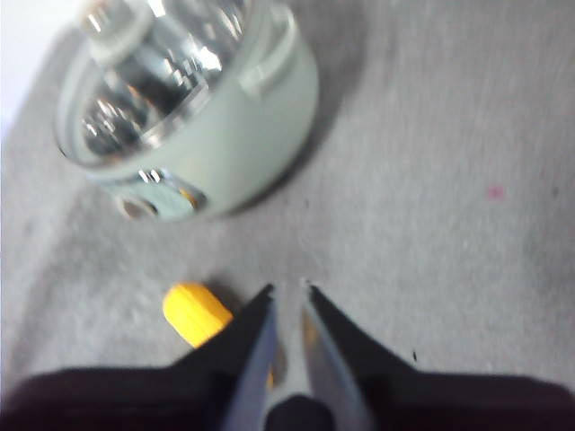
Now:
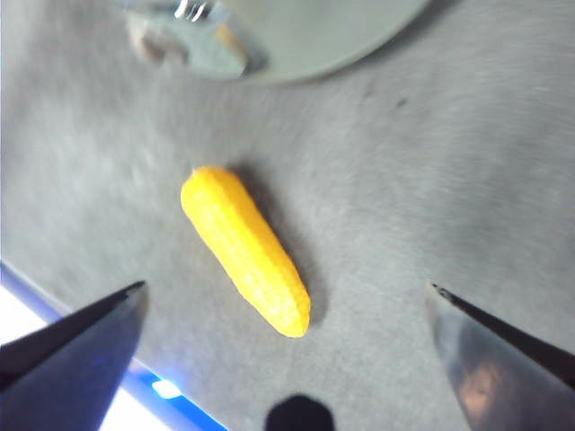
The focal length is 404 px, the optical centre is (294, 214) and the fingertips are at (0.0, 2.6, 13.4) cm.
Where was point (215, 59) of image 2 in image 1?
[172, 207]
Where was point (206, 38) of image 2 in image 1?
[162, 193]
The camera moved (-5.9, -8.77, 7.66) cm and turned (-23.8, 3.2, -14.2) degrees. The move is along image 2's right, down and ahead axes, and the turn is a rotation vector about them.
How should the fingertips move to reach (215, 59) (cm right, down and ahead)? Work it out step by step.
Match in image 1: (172, 207)
Lens distortion: small
Corrected for the turn = (172, 207) rotated by (23.8, -3.2, 14.2) degrees = (160, -12)
Parallax in y = -12 - 59 = -71 px
Pixels from centre = -12 - 214 = -226 px
Depth = (focal length × move down - pixels from centre × move ahead) / parallax = (404 × (-8.77) - (-226) × 7.66) / (-71) = (-3543.08 - (-1731.16)) / (-71) = -1811.92 / (-71) = 25.5 cm
Right of the camera = (x - centre x) × depth / focal length = (215 - 294) × 25.5 / 404 = -5.0 cm
Down from the camera = (y - centre y) × depth / focal length = (59 - 214) × 25.5 / 404 = -9.8 cm
From the fingertips = (right, down, depth) - fingertips = (-5.0, -9.8, 25.5) - (0.0, 2.6, 13.4) = (-5.0, -12.4, 12.1) cm
Is that point where the fingertips would close? no
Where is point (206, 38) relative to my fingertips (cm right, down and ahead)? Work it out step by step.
Match in image 1: (162, 193)
Lens distortion: small
Corrected for the turn = (162, 193) rotated by (23.8, -3.2, 14.2) degrees = (150, -33)
Parallax in y = -33 - 38 = -71 px
Pixels from centre = -33 - 214 = -247 px
Depth = (focal length × move down - pixels from centre × move ahead) / parallax = (404 × (-8.77) - (-247) × 7.66) / (-71) = (-3543.08 - (-1892.02)) / (-71) = -1651.06 / (-71) = 23.3 cm
Right of the camera = (x - centre x) × depth / focal length = (206 - 294) × 23.3 / 404 = -5.1 cm
Down from the camera = (y - centre y) × depth / focal length = (38 - 214) × 23.3 / 404 = -10.2 cm
From the fingertips = (right, down, depth) - fingertips = (-5.1, -10.2, 23.3) - (0.0, 2.6, 13.4) = (-5.1, -12.8, 9.9) cm
Is that point where the fingertips would close? no
